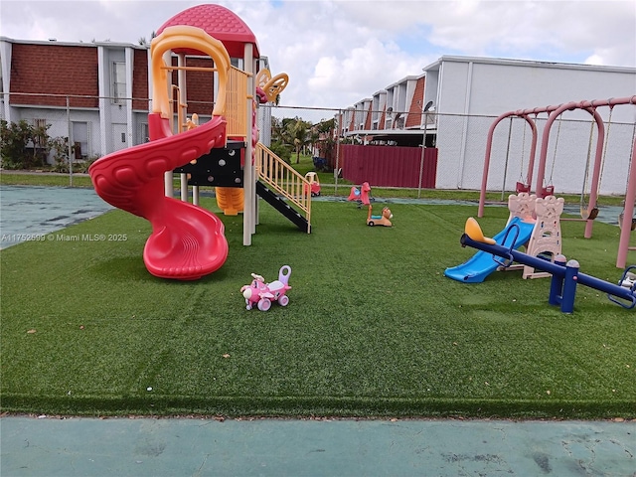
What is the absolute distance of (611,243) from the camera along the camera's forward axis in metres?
10.2

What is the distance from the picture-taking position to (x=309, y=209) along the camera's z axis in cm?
1003

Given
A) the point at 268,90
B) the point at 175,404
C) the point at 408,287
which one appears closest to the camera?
the point at 175,404

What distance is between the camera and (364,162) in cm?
2103

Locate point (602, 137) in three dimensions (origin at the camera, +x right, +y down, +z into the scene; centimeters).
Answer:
(609, -216, 1048)

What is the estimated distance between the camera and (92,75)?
2200 centimetres

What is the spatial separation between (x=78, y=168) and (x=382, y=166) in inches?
519

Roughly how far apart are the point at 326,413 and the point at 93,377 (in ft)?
5.87

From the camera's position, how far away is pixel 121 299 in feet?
18.2

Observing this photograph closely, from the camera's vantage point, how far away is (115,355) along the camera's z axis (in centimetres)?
409

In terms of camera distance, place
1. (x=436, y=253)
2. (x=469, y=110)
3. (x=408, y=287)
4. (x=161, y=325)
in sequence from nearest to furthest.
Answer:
(x=161, y=325), (x=408, y=287), (x=436, y=253), (x=469, y=110)

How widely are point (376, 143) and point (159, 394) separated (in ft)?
91.7

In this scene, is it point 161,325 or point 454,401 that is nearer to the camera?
point 454,401

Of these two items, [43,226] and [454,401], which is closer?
[454,401]

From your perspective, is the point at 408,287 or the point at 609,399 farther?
the point at 408,287

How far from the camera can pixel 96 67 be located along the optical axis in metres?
22.0

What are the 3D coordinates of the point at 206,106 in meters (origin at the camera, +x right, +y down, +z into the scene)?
(-4.98, -5.87, 21.83)

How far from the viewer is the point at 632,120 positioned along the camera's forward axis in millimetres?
21266

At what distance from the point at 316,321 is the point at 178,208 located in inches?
113

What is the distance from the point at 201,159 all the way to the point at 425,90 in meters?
16.2

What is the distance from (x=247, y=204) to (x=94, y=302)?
354 centimetres

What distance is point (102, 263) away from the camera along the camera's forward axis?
23.1 feet

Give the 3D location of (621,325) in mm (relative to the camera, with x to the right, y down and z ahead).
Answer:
(3245, 930, 5238)
